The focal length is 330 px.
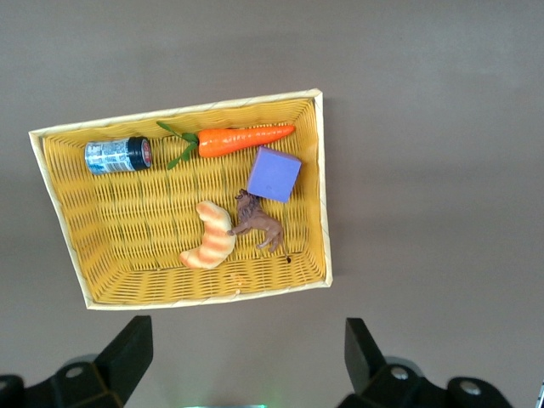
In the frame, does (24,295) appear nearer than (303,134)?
No

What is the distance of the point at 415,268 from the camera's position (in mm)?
573

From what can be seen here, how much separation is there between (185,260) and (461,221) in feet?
1.525

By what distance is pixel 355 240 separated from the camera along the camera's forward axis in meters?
0.555

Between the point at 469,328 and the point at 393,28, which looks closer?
the point at 393,28

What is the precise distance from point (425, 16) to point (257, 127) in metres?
0.286

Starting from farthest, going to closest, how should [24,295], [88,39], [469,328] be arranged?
[469,328] → [24,295] → [88,39]

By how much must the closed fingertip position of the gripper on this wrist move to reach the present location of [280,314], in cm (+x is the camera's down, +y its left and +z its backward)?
(13.8, -2.1, -42.8)

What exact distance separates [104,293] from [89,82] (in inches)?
12.76

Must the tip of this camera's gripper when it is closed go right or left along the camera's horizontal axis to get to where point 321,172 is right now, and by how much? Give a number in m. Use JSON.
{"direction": "right", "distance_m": 0.077}

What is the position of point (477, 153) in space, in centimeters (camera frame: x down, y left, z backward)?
(-8.3, -32.4, -52.1)

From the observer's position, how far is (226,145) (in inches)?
18.47

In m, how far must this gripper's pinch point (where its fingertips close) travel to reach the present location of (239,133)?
0.350

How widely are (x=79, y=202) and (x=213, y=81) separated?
272 millimetres

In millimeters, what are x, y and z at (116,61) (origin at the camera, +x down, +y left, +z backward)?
(-206, 226, -466)

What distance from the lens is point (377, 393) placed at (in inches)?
3.66

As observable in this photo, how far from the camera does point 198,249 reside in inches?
20.78

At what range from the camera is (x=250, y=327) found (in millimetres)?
597

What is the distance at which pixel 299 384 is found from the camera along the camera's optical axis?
0.638m

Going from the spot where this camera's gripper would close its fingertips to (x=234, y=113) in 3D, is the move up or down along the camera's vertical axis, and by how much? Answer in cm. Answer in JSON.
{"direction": "up", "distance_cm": 18.3}

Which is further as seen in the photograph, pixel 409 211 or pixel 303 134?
pixel 409 211

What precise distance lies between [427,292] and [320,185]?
30.8 centimetres

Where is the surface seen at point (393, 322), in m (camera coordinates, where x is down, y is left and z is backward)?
(0.216, -0.221, -0.604)

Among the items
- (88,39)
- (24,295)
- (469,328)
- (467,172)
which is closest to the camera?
(88,39)

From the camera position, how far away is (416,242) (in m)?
0.560

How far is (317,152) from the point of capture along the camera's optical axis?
1.494ft

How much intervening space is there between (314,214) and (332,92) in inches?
7.25
